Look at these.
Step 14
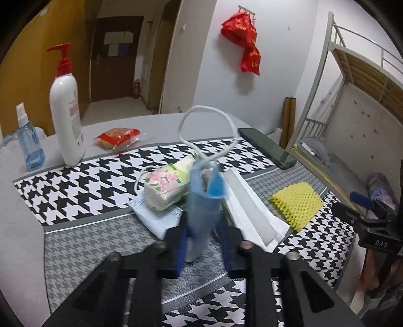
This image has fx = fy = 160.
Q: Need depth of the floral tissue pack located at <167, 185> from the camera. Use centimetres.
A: About 15.4 centimeters.
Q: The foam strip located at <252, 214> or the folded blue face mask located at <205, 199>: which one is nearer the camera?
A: The folded blue face mask.
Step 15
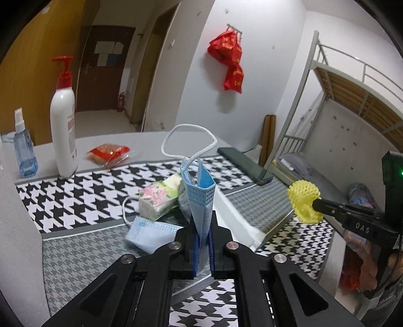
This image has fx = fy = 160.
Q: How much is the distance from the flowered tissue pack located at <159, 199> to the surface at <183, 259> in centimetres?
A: About 11.7 centimeters.
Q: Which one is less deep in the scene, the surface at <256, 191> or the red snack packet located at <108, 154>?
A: The red snack packet located at <108, 154>.
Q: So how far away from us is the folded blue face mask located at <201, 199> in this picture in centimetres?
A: About 7.3 centimeters.
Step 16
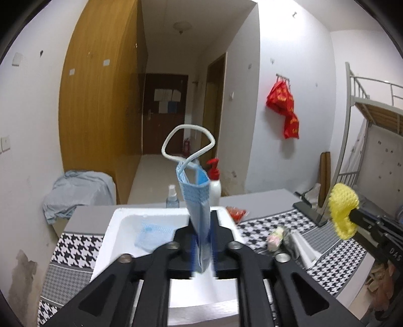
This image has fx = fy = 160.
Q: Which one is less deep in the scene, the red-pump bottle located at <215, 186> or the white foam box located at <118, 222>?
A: The white foam box.
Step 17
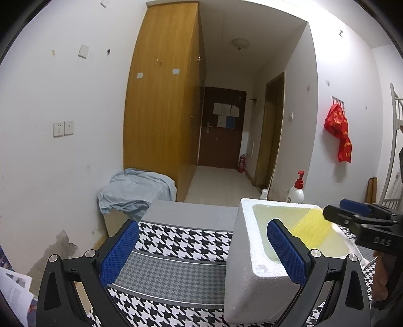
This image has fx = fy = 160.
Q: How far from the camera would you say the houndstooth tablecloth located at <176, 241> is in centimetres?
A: About 37.2 centimeters.
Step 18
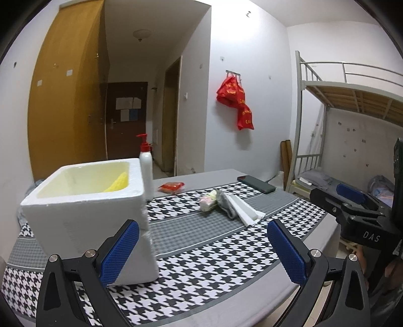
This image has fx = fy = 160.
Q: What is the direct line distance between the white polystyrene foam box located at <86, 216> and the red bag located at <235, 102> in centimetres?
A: About 159.5 centimeters.
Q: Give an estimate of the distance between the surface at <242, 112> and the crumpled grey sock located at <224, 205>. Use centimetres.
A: About 141.6 centimeters.
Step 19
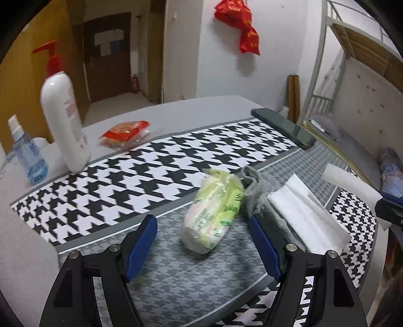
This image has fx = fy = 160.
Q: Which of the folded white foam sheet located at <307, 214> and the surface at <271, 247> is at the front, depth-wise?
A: The surface at <271, 247>.
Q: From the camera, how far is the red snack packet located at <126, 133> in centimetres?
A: About 21.0 centimeters.
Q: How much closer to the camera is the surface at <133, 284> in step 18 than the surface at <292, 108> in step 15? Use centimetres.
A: 86.6 centimeters.
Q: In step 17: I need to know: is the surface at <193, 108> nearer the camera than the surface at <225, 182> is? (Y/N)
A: Y.
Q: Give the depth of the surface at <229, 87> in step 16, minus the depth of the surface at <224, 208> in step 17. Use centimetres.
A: 116.6 centimeters.
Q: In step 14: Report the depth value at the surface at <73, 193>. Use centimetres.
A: About 15.6 centimeters.
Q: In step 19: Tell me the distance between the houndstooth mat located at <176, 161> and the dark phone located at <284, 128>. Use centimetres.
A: About 24.3 centimeters.
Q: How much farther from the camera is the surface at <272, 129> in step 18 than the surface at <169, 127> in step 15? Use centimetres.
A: 60.3 centimeters.
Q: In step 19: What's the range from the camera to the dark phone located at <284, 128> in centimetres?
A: About 29.2 centimeters.
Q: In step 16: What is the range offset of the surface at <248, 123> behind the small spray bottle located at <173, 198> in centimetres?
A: About 104.2 centimeters.
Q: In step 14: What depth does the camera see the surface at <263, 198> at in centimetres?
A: About 22.3 centimeters.
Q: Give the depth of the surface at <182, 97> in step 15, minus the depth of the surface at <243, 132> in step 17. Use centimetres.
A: -256.0 centimeters.
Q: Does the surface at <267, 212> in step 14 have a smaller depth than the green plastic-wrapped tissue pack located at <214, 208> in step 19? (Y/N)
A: N.
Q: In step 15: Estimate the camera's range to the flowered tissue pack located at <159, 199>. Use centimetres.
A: About 17.7 centimeters.
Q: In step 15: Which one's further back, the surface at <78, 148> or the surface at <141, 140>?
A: The surface at <141, 140>.
